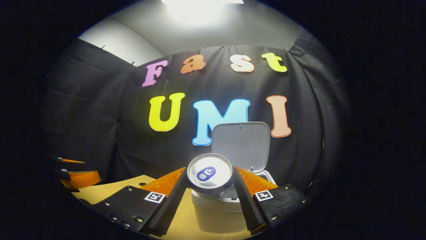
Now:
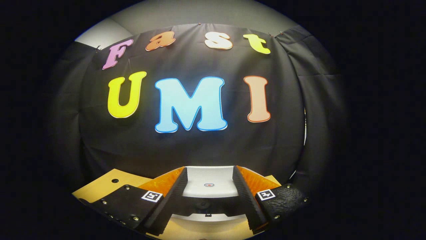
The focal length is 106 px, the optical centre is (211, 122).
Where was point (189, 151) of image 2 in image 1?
hidden
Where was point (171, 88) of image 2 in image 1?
[207, 109]
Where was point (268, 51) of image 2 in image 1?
[285, 69]
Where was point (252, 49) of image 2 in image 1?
[271, 69]
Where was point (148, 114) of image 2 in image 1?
[187, 130]
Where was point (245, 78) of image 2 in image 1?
[267, 98]
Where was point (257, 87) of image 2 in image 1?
[278, 105]
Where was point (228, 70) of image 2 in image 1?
[252, 92]
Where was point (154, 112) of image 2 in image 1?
[192, 128]
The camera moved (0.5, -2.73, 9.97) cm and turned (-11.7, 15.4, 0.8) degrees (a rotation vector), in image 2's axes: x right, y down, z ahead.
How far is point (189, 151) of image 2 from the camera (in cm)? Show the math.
In image 1: hidden, so can't triangulate
Depth ≈ 50.0 cm
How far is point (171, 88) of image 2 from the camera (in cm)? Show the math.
In image 1: (207, 109)
Lens distortion: too large to triangulate
Depth ≈ 46.2 cm
